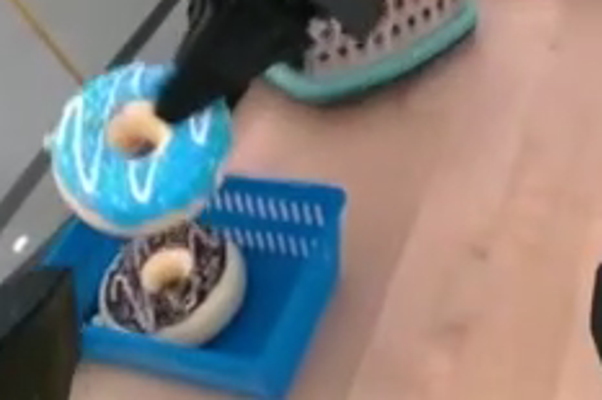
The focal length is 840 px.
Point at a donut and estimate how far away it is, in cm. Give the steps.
Pixel: (135, 166)
Endpoints: (66, 106), (207, 197)
Span in the image = sqrt((207 - 66)**2 + (197 - 106)**2) = 168 px
True span ~ 7.7 cm
Distance from the camera = focal length * true span / span in the image = 840 * 7.7 / 168 = 38.5 cm
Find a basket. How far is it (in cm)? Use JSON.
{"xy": [275, 215], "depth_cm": 46.2}
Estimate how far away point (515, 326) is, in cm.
40.9
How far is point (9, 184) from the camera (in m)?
2.059
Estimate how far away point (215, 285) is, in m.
0.444
